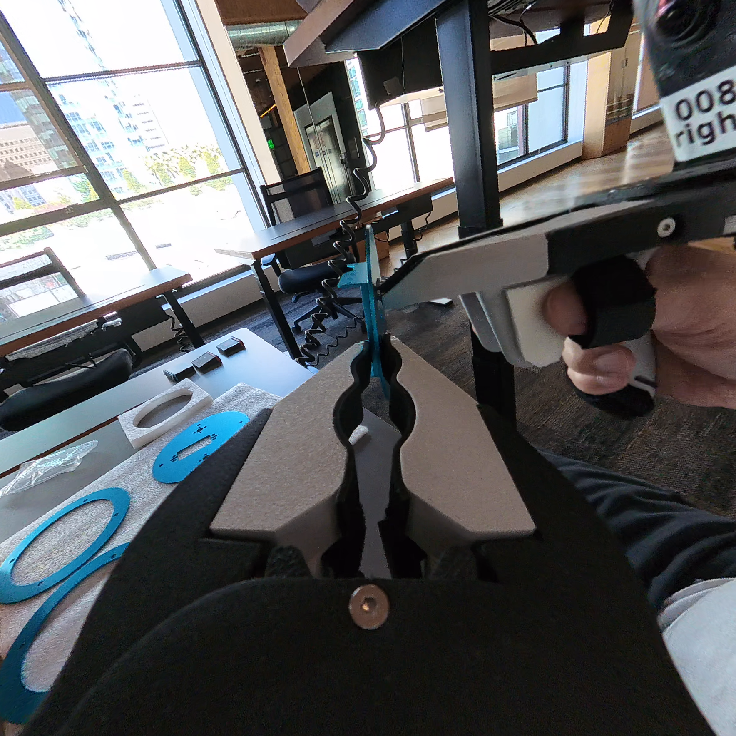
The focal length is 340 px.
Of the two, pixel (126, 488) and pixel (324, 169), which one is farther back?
I'd go with pixel (324, 169).
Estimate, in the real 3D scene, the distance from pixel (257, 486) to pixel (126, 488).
Around 423 mm, point to point.
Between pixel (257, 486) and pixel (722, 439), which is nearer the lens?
Closer: pixel (257, 486)
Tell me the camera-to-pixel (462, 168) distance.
About 565 mm.
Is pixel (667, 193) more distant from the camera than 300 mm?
no
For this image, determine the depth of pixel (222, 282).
Pixel (222, 282) sits about 3389 mm away.
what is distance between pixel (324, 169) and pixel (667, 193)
Looks like 3613 mm.
